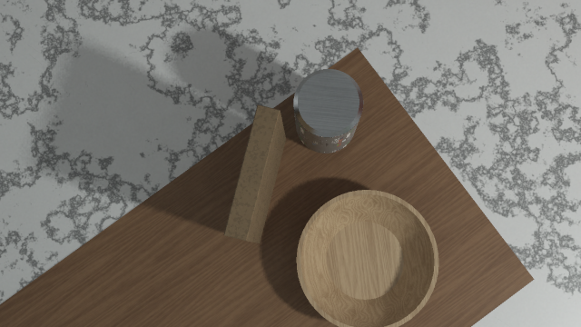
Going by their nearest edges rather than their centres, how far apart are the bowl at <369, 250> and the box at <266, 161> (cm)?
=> 4
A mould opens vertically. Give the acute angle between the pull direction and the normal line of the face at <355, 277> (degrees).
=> 0
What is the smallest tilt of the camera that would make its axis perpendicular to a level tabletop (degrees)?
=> 7
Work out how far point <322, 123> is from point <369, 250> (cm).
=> 17
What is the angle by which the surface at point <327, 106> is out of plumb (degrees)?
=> 90
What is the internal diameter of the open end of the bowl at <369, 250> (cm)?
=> 14
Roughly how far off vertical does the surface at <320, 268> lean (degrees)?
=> 43
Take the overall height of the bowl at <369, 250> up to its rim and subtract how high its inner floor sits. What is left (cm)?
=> 4
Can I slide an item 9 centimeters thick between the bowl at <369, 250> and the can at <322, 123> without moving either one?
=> No
